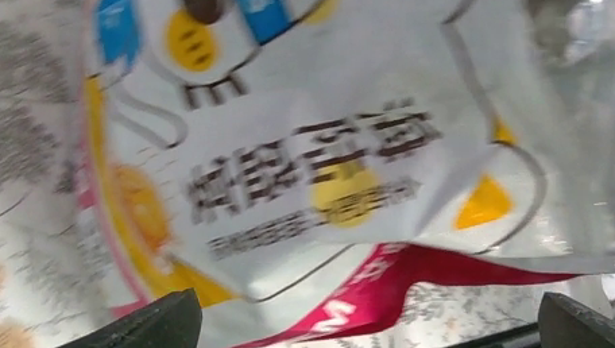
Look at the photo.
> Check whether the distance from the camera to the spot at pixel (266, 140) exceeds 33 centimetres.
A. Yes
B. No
B
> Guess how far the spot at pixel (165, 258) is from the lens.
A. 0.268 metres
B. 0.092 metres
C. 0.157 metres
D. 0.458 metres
A
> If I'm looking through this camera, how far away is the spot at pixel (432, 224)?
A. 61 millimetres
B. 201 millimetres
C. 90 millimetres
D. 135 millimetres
B
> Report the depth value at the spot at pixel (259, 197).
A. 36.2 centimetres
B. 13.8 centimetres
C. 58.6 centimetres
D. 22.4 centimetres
D
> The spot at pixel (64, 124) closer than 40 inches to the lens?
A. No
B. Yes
B
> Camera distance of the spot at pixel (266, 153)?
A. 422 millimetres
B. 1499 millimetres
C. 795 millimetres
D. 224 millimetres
D
